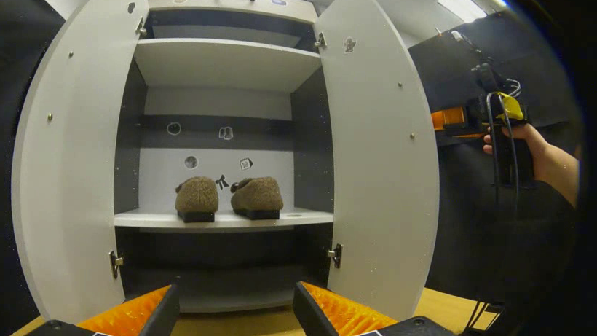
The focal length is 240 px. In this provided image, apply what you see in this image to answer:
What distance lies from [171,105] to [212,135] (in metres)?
0.182

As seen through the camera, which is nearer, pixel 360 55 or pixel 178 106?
pixel 360 55

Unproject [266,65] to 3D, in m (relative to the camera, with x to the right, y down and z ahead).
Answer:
(-0.072, -0.325, 0.589)

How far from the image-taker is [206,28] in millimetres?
550

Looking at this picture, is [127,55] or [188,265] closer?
[127,55]

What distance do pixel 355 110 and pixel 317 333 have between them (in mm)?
449

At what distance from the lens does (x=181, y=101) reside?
0.670 metres

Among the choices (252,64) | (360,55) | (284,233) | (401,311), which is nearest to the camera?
(401,311)

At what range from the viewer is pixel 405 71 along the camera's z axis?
1.072ft

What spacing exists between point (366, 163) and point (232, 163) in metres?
0.460

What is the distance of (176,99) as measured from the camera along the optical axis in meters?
0.662

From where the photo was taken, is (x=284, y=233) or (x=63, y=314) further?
(x=284, y=233)

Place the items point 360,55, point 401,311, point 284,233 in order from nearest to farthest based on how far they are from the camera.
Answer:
1. point 401,311
2. point 360,55
3. point 284,233

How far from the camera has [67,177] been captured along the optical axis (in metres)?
0.191

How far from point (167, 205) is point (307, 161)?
46.7 cm

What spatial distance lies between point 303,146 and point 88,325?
701 mm

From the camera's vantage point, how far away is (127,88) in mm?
414

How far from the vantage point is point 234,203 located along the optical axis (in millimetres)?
507

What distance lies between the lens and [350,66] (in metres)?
0.461

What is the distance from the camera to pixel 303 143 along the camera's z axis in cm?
72.3

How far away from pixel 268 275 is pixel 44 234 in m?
0.621

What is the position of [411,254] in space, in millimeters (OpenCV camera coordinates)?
(188, 144, 315)

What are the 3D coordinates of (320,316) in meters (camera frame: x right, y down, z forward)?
(0.018, 0.087, 0.101)
